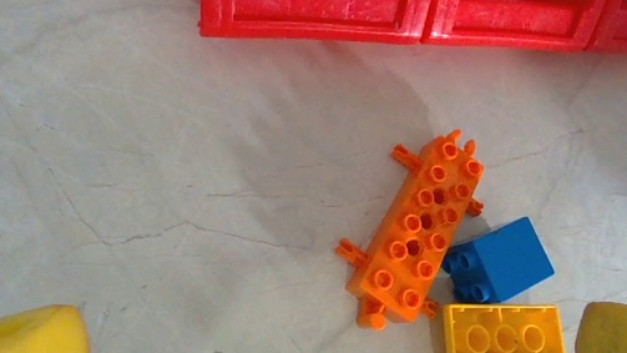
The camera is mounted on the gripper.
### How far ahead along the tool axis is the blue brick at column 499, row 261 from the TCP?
121 millimeters

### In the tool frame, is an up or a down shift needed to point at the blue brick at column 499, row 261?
down

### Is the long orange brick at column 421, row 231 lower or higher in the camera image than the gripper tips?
higher

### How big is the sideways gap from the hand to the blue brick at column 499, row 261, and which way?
83 millimeters right

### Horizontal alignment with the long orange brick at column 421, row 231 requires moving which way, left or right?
right

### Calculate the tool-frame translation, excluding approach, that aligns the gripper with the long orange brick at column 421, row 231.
47 millimeters right; 73 millimeters down

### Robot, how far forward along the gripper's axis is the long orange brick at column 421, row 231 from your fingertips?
134 millimeters

